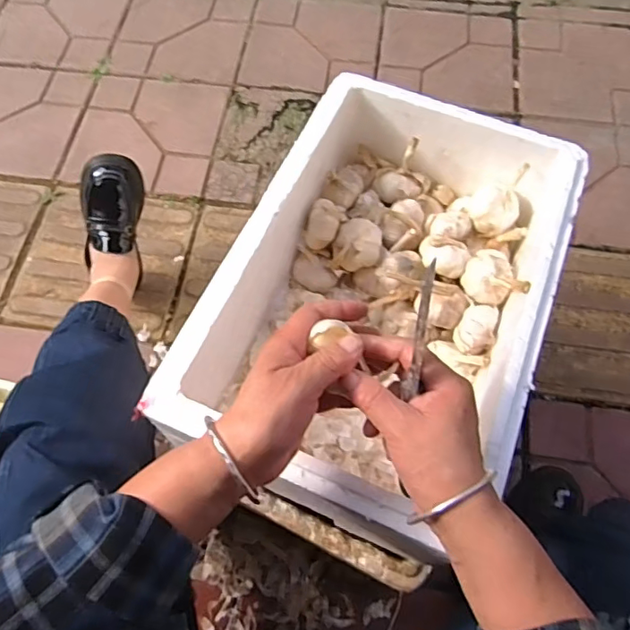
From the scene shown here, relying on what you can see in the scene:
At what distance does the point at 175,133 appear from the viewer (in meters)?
1.108

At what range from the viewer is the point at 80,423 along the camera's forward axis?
1.633 feet

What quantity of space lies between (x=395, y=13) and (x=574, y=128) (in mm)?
499

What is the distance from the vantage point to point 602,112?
1.131 metres

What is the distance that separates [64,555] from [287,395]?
14.7 cm

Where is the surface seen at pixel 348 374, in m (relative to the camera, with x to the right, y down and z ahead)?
(0.022, 0.039, 0.347)

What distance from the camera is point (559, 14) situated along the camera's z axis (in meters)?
1.252

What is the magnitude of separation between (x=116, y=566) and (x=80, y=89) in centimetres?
115.2

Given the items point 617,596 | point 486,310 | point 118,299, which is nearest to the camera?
point 617,596

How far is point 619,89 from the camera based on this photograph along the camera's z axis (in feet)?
3.792

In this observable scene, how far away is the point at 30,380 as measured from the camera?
53.1 cm

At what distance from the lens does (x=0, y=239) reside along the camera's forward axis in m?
1.008

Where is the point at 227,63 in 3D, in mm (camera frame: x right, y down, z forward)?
(-195, -564, 1185)

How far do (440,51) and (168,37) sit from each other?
2.056ft

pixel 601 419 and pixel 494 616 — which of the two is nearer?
pixel 494 616

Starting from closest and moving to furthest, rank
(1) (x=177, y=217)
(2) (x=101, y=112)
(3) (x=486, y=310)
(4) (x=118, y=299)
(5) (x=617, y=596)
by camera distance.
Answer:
(5) (x=617, y=596) < (3) (x=486, y=310) < (4) (x=118, y=299) < (1) (x=177, y=217) < (2) (x=101, y=112)

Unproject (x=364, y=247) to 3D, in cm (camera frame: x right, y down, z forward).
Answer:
(5.6, -7.6, 59.4)

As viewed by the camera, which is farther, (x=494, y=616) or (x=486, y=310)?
(x=486, y=310)

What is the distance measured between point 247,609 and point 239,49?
1118mm

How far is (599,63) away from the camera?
3.876 ft

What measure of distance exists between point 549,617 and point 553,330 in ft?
2.370

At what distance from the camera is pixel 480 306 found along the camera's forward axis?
572 mm

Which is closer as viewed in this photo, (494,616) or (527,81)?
(494,616)
